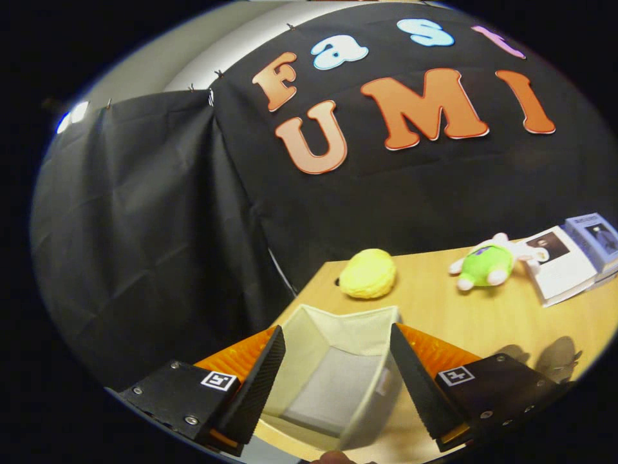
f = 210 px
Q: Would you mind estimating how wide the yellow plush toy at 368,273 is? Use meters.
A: That'd be about 0.15 meters.
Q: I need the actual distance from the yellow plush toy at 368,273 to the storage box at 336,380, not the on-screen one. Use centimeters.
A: roughly 30 centimeters
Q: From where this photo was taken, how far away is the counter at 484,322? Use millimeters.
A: The counter at 484,322 sits about 318 millimeters away.
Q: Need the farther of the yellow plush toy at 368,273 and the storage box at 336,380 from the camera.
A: The yellow plush toy is the farther one.
